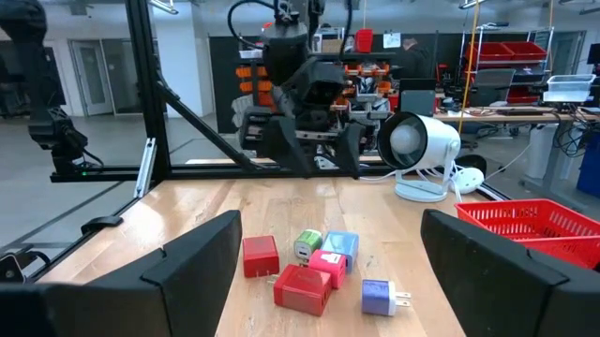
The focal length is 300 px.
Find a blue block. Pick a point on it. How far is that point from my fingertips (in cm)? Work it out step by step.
Where the fingertips would meet: pixel (331, 220), depth ~ 10.9 cm
Blue block: pixel (340, 242), depth ~ 40.6 cm
Forward = object depth - fingertip depth = 40.6 - 10.9 = 29.7 cm
Right of the fingertips ~ 4.2 cm
Down from the fingertips ~ 8.1 cm
Distance = sqrt(forward**2 + right**2 + down**2) = sqrt(29.7**2 + 4.2**2 + 8.1**2) = 31.1 cm
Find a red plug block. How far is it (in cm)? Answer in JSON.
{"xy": [261, 256], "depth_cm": 38.0}
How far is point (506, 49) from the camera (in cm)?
375.5
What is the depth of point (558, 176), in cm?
262.6
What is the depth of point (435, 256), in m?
0.096
